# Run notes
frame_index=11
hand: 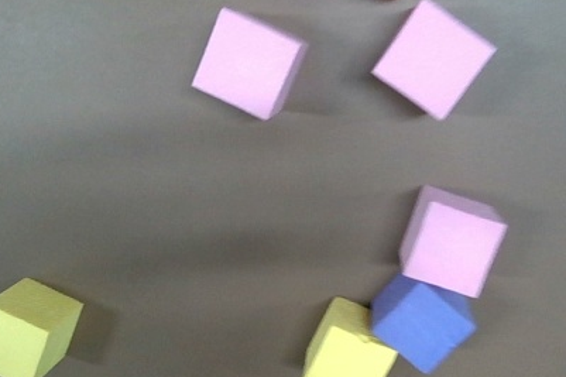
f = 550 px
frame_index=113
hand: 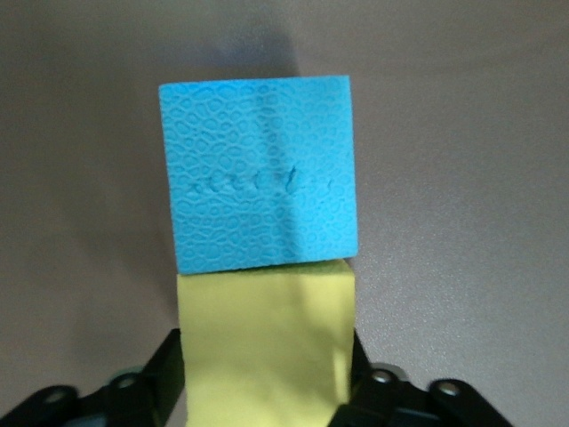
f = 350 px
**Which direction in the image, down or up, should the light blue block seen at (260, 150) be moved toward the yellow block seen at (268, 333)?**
down

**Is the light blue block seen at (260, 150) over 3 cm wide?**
yes

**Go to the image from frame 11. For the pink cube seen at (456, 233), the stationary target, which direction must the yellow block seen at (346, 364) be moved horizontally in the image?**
right

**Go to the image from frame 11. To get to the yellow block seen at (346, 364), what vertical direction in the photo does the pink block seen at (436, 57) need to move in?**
down

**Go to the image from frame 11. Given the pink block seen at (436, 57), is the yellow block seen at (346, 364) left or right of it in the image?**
left

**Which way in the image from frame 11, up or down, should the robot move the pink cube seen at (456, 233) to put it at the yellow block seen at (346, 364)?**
down

